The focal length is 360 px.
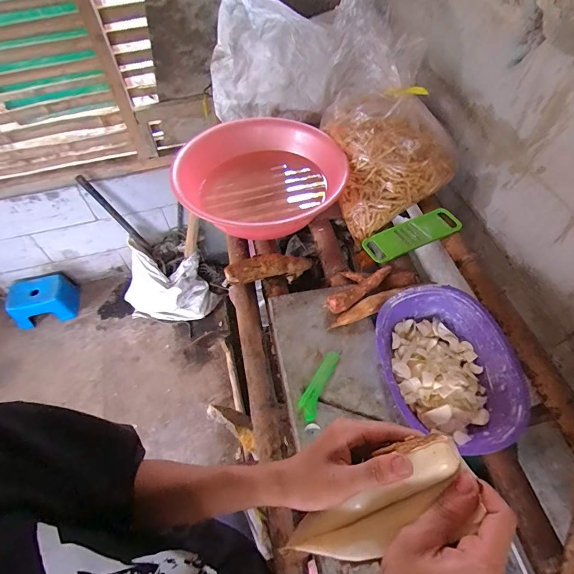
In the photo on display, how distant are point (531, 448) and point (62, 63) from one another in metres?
1.95

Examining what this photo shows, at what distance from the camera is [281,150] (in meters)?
0.98

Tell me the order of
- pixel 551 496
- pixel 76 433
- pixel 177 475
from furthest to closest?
pixel 551 496
pixel 177 475
pixel 76 433

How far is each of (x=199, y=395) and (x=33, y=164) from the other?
1.19m

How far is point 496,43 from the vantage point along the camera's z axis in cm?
80.5

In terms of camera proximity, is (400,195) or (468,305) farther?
(400,195)

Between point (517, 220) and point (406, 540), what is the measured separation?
31.62 inches

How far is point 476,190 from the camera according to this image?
3.116 ft

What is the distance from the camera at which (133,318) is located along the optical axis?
181.4 centimetres

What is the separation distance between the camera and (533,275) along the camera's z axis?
81.3 cm

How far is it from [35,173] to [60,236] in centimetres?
29.3

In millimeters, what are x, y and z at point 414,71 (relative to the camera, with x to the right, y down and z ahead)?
(303, -509, 856)

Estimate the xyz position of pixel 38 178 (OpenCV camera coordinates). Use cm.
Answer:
(-105.1, -45.9, 154.1)

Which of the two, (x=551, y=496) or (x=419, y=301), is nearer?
(x=419, y=301)

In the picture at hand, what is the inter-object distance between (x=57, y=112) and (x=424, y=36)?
4.469ft

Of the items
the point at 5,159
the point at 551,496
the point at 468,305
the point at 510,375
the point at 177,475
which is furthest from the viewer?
the point at 5,159

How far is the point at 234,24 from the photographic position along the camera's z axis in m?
1.03

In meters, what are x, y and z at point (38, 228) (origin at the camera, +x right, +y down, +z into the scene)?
(-1.124, -0.264, 1.642)

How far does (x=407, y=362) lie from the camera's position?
0.68 meters

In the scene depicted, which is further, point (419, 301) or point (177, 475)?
point (419, 301)

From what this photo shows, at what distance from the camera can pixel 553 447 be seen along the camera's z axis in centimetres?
87.8

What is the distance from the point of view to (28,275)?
1.83m

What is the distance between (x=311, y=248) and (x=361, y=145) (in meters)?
0.47
